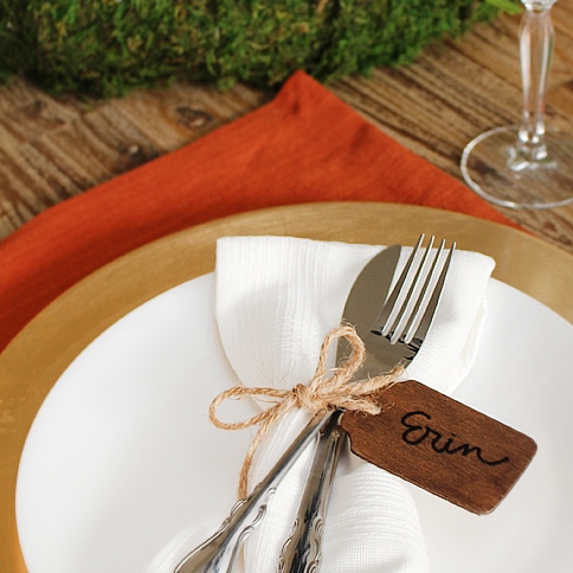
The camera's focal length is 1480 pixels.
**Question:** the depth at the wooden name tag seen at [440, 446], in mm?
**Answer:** Looks like 583 mm.

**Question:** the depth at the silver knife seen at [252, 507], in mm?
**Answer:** Looks like 578 mm.

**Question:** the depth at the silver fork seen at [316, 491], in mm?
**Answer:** Looks like 587 mm.

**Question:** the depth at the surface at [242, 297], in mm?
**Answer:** Looks like 673 mm.

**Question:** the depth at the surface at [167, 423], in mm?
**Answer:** Looks like 633 mm.

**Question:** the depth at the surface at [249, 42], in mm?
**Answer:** Looks like 906 mm.

